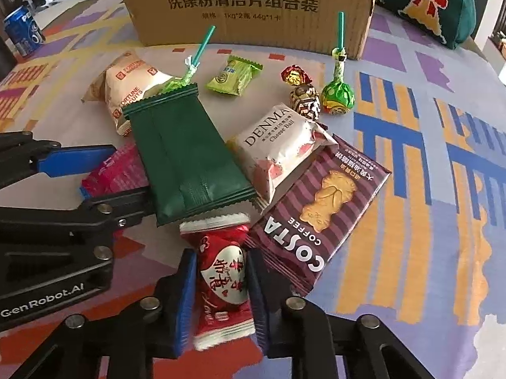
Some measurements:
Prompt: Does a tool sliding straight from the purple COSTA biscuit pack to the small red candy packet located at x=222, y=278 move toward the image's right edge?
Response: no

Prompt: Mirror the photo across its vertical centre line. From the green pouch, which way is the purple COSTA biscuit pack now, left or right?
Response: left

Prompt: In the camera view, does sliding the DENMA cheese ball toward the green pouch mean moving it left or right?
Response: left

